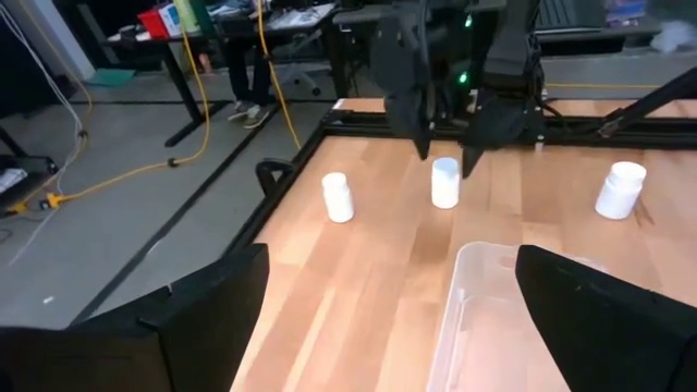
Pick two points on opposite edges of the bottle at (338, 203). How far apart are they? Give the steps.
Actual span ~ 8.1 cm
Opposite edges: (332, 172), (342, 222)
Span in the image = sqrt((342 - 332)**2 + (222 - 172)**2) = 51 px
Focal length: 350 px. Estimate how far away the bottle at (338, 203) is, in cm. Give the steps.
Distance from the camera = focal length * actual span / span in the image = 350 * 8.1 / 51 = 55.6 cm
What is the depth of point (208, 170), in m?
2.526
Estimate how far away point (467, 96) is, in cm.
42.3
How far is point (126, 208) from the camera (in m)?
2.292
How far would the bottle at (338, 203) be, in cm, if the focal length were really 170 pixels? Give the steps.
Distance from the camera = focal length * actual span / span in the image = 170 * 8.1 / 51 = 27.0 cm
